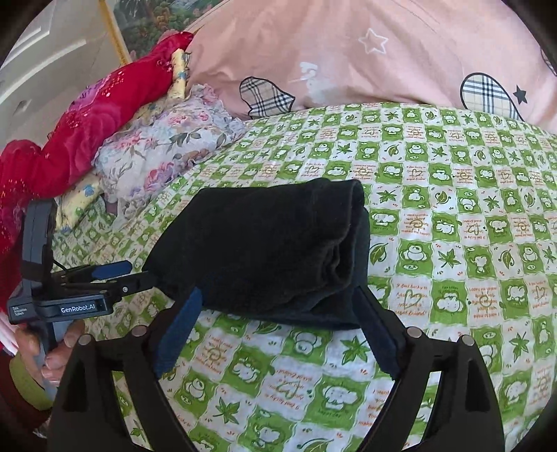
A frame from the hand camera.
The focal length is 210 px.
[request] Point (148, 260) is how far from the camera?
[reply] Roughly 0.226 metres from the viewpoint.
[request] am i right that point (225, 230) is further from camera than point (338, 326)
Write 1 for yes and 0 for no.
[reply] 1
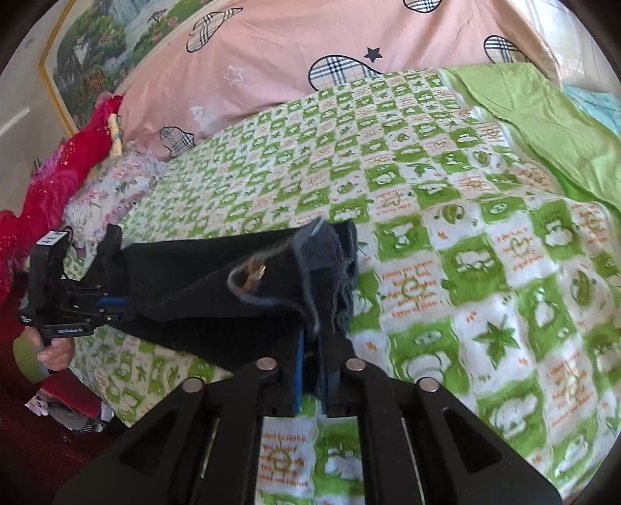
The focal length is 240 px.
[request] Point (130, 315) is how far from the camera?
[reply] Roughly 0.230 metres from the viewpoint.
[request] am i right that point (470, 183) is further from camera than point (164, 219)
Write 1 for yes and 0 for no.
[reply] 0
